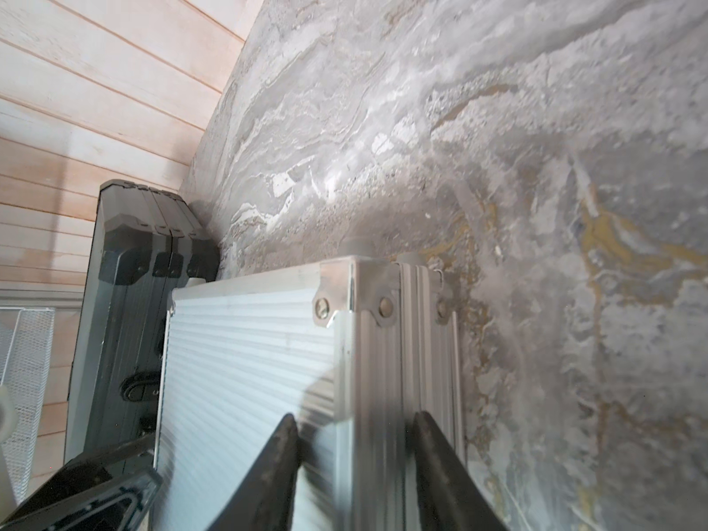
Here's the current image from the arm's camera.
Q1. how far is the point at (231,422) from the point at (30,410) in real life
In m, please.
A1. 0.685

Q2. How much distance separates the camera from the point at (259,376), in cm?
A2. 13.3

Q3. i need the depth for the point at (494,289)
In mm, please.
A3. 118

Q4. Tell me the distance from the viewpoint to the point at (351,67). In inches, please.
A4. 7.8

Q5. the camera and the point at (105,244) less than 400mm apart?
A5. yep

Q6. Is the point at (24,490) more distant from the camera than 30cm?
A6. yep

